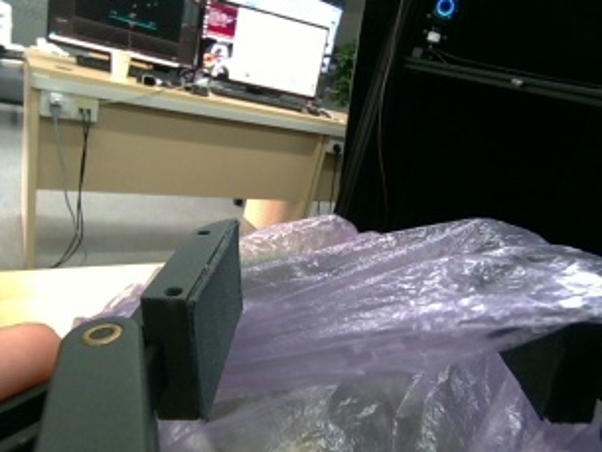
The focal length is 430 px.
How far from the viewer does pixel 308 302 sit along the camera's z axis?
126 millimetres

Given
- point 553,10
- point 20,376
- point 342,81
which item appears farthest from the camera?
point 342,81

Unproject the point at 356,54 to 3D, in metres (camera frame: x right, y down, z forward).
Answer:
(0.209, -0.642, 1.593)

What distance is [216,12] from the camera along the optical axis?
1942 mm

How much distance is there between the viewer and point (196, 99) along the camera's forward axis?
162.4cm

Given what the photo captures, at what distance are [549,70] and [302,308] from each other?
4.345 ft

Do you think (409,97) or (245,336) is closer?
(245,336)

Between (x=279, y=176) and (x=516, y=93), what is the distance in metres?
1.049

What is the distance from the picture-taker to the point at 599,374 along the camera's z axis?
0.073m

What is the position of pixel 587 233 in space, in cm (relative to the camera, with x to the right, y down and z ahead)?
(77.5, 2.1, 111.8)

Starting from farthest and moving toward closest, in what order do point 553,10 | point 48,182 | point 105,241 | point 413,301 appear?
point 105,241 > point 48,182 > point 553,10 > point 413,301

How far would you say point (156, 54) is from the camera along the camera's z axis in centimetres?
187.7

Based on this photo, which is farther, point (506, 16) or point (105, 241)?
point (105, 241)

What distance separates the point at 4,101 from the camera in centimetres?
302.1

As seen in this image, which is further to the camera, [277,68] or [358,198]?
[277,68]

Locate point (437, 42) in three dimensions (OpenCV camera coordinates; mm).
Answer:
(464, -624, 1432)

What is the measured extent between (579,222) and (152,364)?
4.341 feet

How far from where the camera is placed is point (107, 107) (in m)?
1.485

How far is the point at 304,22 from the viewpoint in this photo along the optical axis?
2085mm

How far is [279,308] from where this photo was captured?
127 mm

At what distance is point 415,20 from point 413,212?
67.9 cm

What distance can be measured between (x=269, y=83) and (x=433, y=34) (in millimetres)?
931
